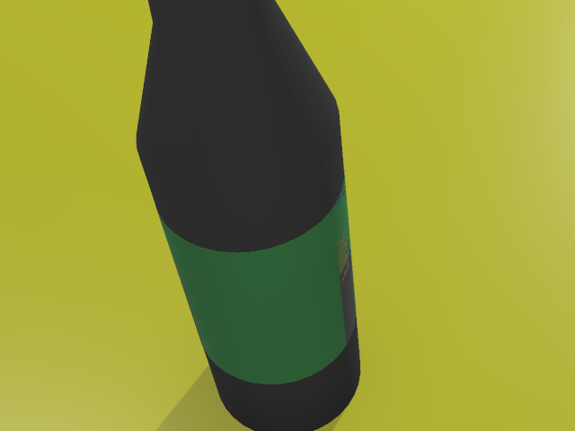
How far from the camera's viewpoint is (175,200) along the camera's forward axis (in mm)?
240

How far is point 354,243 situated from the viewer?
0.395 meters

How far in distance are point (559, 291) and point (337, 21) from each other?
0.220 meters

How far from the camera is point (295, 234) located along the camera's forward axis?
249 millimetres

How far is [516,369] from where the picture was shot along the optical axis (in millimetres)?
343

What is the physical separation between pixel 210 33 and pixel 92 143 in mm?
266

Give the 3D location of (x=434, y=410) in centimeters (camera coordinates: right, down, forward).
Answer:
(5.7, 7.6, 33.5)

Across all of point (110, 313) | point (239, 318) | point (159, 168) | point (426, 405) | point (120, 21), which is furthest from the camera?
point (120, 21)

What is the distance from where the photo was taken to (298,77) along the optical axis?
228 mm

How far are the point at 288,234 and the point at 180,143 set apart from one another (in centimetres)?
4.3

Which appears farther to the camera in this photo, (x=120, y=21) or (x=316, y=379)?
(x=120, y=21)

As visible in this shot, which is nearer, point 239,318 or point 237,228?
point 237,228

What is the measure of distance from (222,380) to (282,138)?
0.126m

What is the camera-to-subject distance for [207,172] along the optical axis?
22.9cm

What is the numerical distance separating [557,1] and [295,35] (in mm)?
316

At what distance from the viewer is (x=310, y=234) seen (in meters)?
0.253

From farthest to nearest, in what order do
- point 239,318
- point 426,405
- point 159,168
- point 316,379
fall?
1. point 426,405
2. point 316,379
3. point 239,318
4. point 159,168

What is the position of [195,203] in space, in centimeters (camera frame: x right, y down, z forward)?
(-2.5, -0.3, 23.6)

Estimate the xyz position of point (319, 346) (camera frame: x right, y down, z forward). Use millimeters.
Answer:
(11, 45, 296)

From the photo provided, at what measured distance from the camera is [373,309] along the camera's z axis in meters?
0.370

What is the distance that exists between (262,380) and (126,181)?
0.558 ft

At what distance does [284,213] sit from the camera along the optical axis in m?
0.240

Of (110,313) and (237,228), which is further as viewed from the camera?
(110,313)
